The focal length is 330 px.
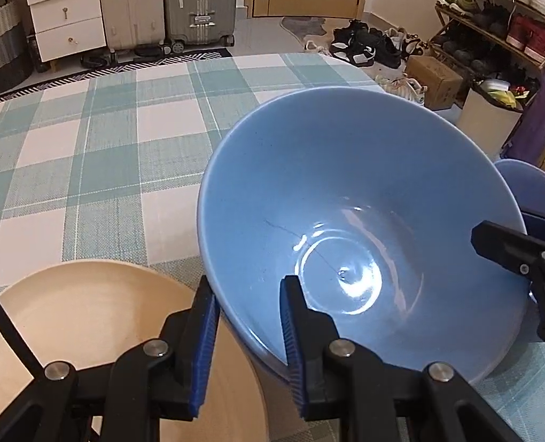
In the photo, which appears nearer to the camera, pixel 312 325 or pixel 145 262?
pixel 312 325

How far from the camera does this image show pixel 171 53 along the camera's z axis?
1.79 meters

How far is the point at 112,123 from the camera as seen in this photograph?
0.42m

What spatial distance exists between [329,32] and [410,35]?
0.68 meters

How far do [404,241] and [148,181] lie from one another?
27.7cm

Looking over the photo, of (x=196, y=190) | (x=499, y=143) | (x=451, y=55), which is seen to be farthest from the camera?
(x=451, y=55)

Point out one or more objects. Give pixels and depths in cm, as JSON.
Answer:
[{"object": "large blue bowl", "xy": [344, 206], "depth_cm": 23.5}, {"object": "beige plate", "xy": [91, 318], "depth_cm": 23.0}, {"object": "table", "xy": [72, 143], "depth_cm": 38.6}]

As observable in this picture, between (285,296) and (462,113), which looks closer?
(285,296)

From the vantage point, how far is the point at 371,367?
0.08 m

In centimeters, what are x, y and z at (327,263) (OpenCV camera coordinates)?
(3.8, 2.9, 22.2)

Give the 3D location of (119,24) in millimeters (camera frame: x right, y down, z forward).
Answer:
(-903, -1179, 1548)

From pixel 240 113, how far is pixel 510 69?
2044 mm

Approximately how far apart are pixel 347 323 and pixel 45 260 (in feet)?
0.93

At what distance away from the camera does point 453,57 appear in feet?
5.79

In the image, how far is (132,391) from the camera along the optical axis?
0.215ft

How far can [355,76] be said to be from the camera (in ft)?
1.95

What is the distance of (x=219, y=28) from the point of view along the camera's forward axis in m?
1.82

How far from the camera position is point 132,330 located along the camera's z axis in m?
0.23
